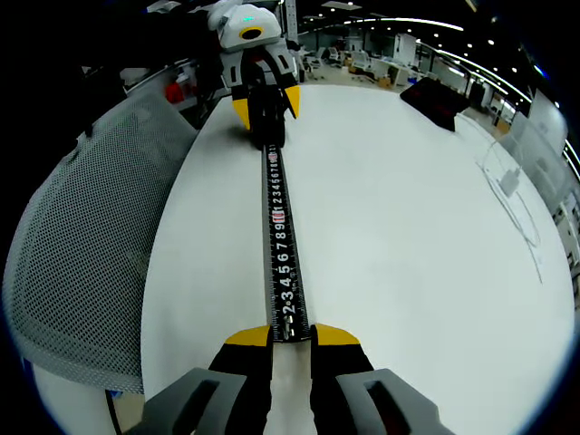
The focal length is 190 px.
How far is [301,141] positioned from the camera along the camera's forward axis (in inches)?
10.08

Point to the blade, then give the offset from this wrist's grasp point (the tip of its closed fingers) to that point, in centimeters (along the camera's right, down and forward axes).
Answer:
(279,246), offset (-1.4, -4.9, 2.8)

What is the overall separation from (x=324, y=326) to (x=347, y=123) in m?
0.319

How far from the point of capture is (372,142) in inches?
10.03

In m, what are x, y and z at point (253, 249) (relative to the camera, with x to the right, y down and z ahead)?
(-0.033, 0.017, 0.161)

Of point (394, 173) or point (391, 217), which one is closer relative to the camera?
point (391, 217)

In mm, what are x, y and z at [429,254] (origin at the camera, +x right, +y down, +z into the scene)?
(132, 23, 150)

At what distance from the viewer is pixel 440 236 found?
0.160m

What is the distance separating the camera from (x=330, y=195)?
19.3cm

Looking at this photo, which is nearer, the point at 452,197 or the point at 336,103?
the point at 452,197

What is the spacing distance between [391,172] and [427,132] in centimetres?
22.5

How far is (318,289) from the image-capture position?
14.0 cm

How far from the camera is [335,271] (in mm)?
148

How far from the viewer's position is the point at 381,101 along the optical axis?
1.278ft

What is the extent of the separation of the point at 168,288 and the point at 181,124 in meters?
0.330

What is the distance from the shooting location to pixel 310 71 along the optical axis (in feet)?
8.907

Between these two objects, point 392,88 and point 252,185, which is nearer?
point 252,185

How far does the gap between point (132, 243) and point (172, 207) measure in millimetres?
67
